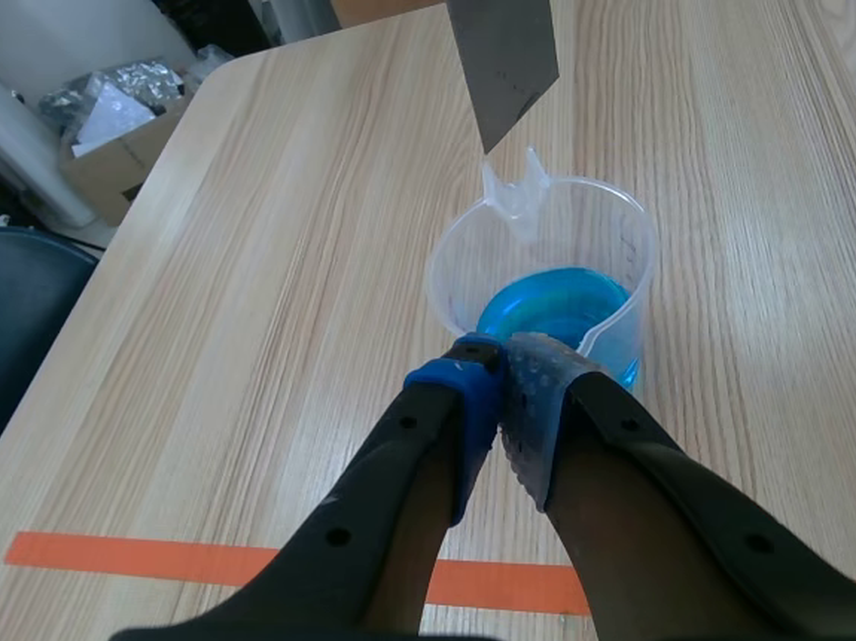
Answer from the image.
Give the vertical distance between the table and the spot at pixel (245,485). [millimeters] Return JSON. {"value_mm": 0}
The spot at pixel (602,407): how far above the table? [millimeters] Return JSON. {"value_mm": 180}
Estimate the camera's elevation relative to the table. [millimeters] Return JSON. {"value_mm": 260}
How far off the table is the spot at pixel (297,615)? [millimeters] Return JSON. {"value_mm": 209}
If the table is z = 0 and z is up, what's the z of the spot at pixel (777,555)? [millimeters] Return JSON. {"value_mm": 193}
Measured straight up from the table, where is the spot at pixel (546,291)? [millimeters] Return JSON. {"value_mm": 34}
